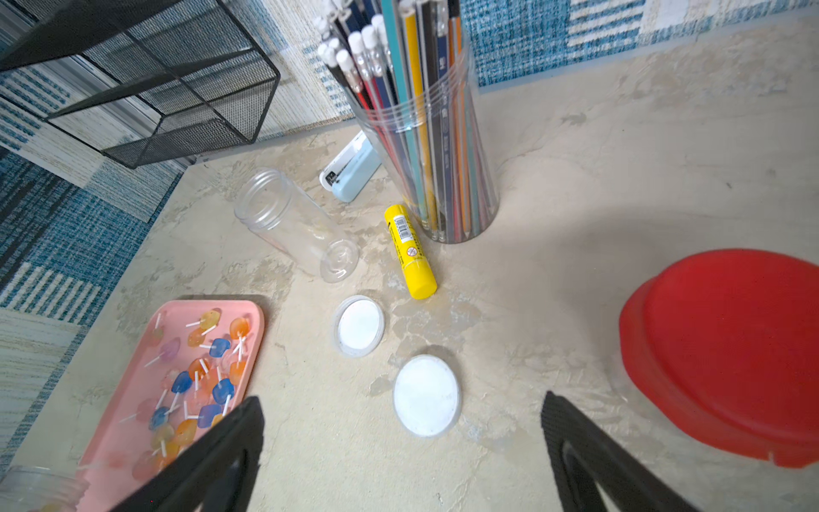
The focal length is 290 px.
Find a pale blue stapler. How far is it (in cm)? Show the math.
Location: (350, 170)
Edge pixels: (337, 154), (367, 182)
Size in pixels = sqrt((367 - 337)^2 + (182 - 154)^2) = 41 px
Actual size ≈ 5.4 cm
Distance from the camera = focal length * actual size / size in pixels = 290 * 5.4 / 41 = 38.2 cm
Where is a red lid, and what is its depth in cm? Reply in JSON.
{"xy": [727, 354], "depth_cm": 10.5}
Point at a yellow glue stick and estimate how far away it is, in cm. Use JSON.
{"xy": [409, 249], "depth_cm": 27.3}
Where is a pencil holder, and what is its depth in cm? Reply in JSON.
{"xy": [433, 155], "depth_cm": 20.1}
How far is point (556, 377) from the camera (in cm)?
20.6
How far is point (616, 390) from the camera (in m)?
0.190
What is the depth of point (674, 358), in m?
0.110
